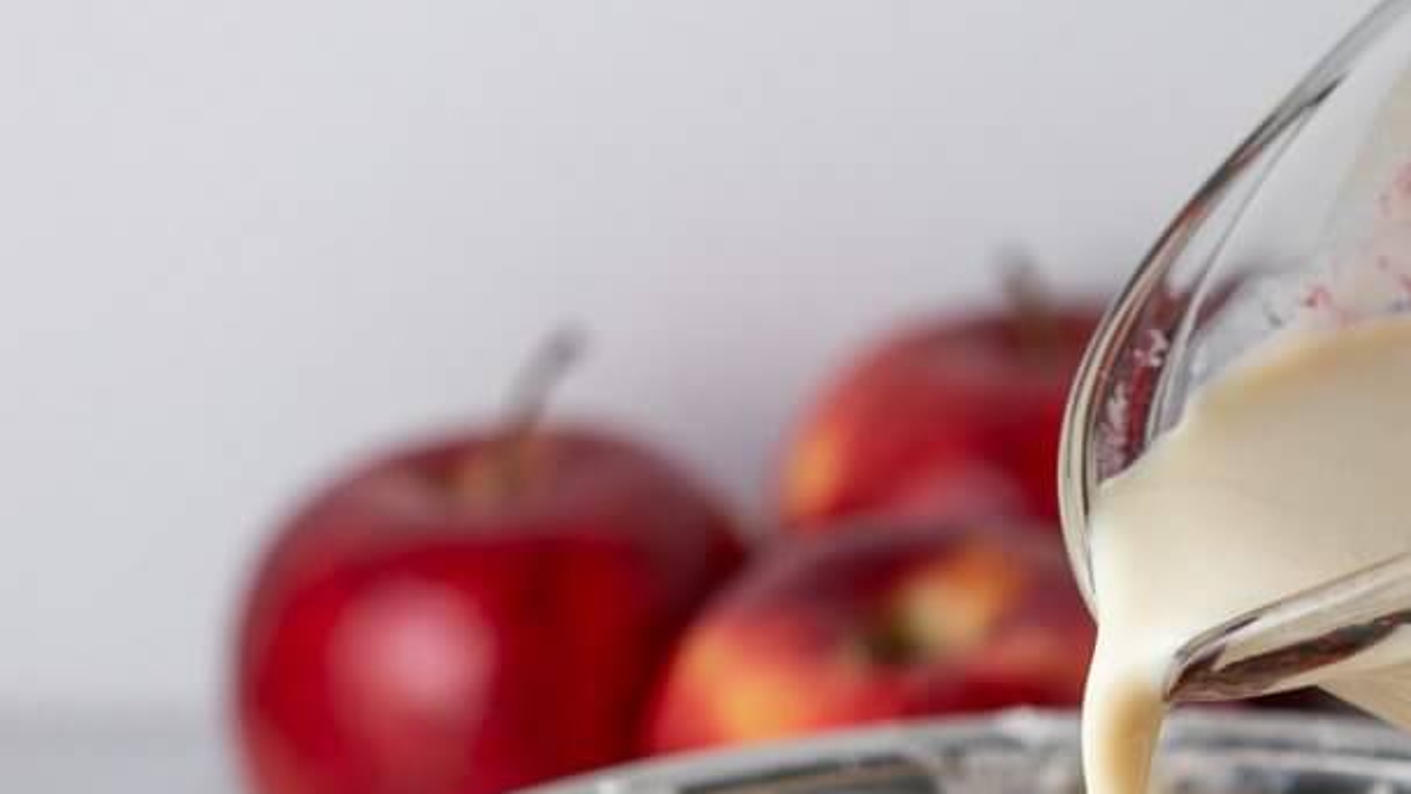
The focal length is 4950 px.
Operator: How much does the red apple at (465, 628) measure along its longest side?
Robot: 8.0 cm
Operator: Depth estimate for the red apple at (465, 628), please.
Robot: 74.0 cm
